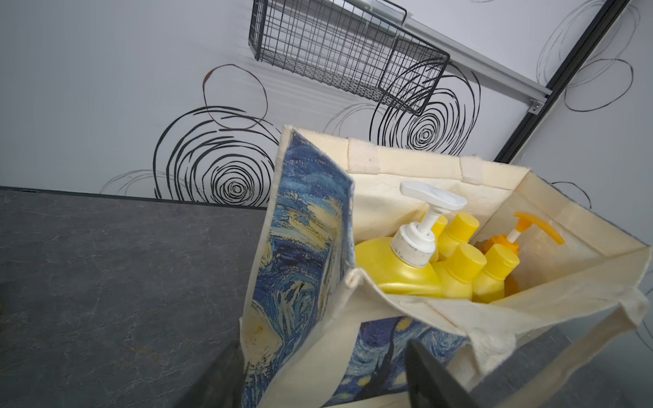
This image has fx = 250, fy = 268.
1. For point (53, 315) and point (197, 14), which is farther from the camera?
point (197, 14)
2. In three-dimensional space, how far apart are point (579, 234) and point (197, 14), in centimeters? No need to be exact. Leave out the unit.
60
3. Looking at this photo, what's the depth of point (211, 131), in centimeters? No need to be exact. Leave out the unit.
51
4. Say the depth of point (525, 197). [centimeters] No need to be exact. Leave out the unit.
34
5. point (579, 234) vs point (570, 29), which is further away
point (570, 29)
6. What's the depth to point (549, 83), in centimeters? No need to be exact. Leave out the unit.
68
